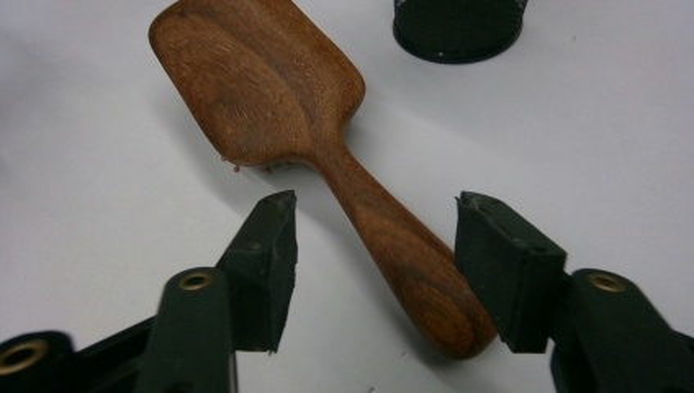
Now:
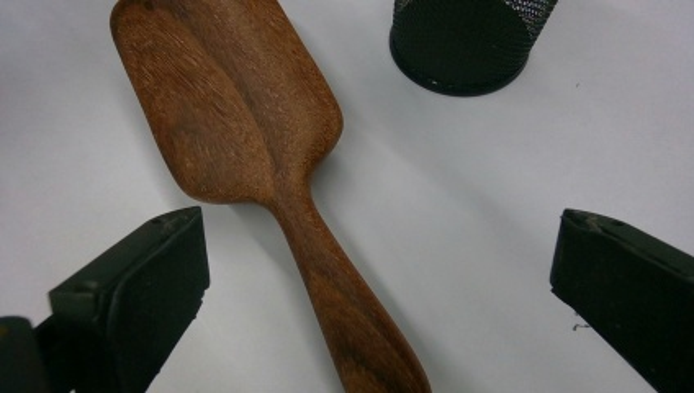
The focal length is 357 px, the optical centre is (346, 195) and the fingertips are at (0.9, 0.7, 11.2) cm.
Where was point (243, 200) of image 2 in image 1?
[282, 155]
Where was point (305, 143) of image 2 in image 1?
[334, 98]
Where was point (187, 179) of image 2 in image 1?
[228, 144]
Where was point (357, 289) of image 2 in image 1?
[404, 215]
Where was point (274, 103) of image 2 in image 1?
[301, 70]
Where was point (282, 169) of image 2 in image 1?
[316, 121]
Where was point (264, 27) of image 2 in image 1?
[284, 16]
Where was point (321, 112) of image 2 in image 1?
[345, 74]
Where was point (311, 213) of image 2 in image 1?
[348, 157]
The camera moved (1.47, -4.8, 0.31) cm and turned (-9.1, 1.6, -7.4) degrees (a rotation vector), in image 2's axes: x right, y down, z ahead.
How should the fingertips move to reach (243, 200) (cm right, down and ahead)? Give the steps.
Same point in image 1: (282, 155)
Lens distortion: small
With the camera's turn undone = (282, 155) rotated by (9.1, -1.6, 7.4) degrees = (279, 87)
Disparity in y = 87 - 200 = -113 px
Pixels from centre = 87 - 195 = -108 px
Depth = (focal length * move down - pixels from centre * move ahead) / disparity = (357 * (-4.8) - (-108) * 0.31) / (-113) = (-1713.6 - (-33.48)) / (-113) = -1680.12 / (-113) = 14.9 cm
Right of the camera = (x - centre x) * depth / focal length = (243 - 346) * 14.9 / 357 = -4.3 cm
Down from the camera = (y - centre y) * depth / focal length = (200 - 195) * 14.9 / 357 = 0.2 cm
Offset = (right, down, depth) - fingertips = (-4.3, 0.2, 14.9) - (0.9, 0.7, 11.2) = (-5.2, -0.5, 3.7) cm
Is that point where the fingertips would close? no
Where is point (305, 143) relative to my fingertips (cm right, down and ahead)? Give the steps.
Same point in image 1: (334, 98)
Lens distortion: small
With the camera's turn undone = (334, 98) rotated by (9.1, -1.6, 7.4) degrees = (340, 32)
Disparity in y = 32 - 143 = -111 px
Pixels from centre = 32 - 195 = -163 px
Depth = (focal length * move down - pixels from centre * move ahead) / disparity = (357 * (-4.8) - (-163) * 0.31) / (-111) = (-1713.6 - (-50.53)) / (-111) = -1663.07 / (-111) = 15.0 cm
Right of the camera = (x - centre x) * depth / focal length = (305 - 346) * 15.0 / 357 = -1.7 cm
Down from the camera = (y - centre y) * depth / focal length = (143 - 195) * 15.0 / 357 = -2.2 cm
Offset = (right, down, depth) - fingertips = (-1.7, -2.2, 15.0) - (0.9, 0.7, 11.2) = (-2.6, -2.9, 3.8) cm
Is that point where the fingertips would close? no
